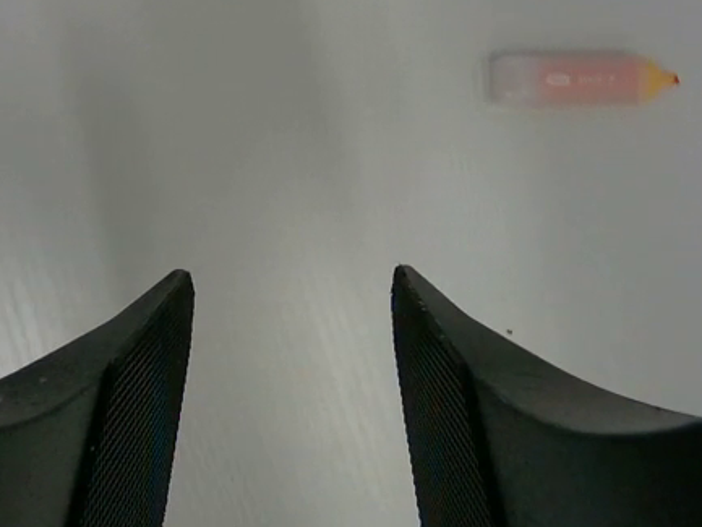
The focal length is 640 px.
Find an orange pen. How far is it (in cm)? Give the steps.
Position in the image: (577, 78)
Opposite edges: (582, 51), (582, 106)
Apparent size = 106 - 51 = 55 px
Real size: about 2.6 cm
Depth = focal length * real size / apparent size = 640 * 2.6 / 55 = 30.3 cm
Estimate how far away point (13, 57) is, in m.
0.234
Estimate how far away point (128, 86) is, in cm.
24.6
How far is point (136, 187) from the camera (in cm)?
24.8
